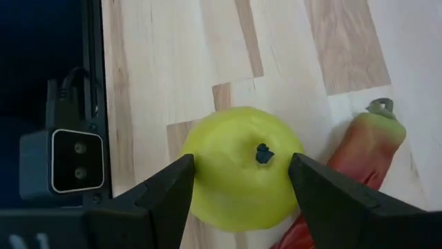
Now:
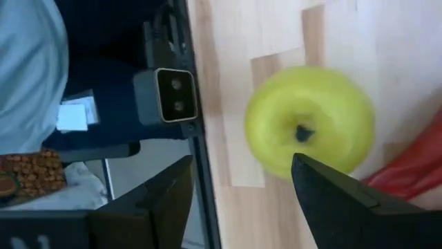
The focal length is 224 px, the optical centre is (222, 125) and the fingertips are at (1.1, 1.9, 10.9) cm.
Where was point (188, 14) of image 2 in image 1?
[105, 80]
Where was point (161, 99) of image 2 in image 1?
[54, 164]
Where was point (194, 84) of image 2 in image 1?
[103, 148]
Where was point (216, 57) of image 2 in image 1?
[131, 121]
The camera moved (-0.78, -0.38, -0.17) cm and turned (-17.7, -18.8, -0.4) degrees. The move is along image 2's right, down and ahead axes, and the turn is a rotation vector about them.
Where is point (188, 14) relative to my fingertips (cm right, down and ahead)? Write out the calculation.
Same point in image 1: (105, 80)
Lens distortion: small
Without the rotation = (105, 80) rotated by (17.7, 18.8, 0.4) degrees = (181, 9)
Parallax in x = 181 − 188 = -7 px, too small to triangulate
Depth ≈ 20.4 cm
Right of the camera = (x − centre x) × depth / focal length = (188 − 222) × 20.4 / 224 = -3.1 cm
Down from the camera = (y − centre y) × depth / focal length = (14 − 125) × 20.4 / 224 = -10.1 cm
Offset = (right, down, depth) − fingertips = (-3.1, -10.1, 20.4) − (1.1, 1.9, 10.9) = (-4.2, -12.0, 9.5) cm
Between the fingers? no
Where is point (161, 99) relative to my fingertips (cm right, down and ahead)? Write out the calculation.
Same point in image 1: (54, 164)
Lens distortion: small, but there's too little parallax to triangulate reliably
Depth ≈ 16.9 cm
Right of the camera = (x − centre x) × depth / focal length = (161 − 222) × 16.9 / 224 = -4.6 cm
Down from the camera = (y − centre y) × depth / focal length = (99 − 125) × 16.9 / 224 = -2.0 cm
Offset = (right, down, depth) − fingertips = (-4.6, -2.0, 16.9) − (1.1, 1.9, 10.9) = (-5.7, -3.9, 6.0) cm
Between the fingers? no
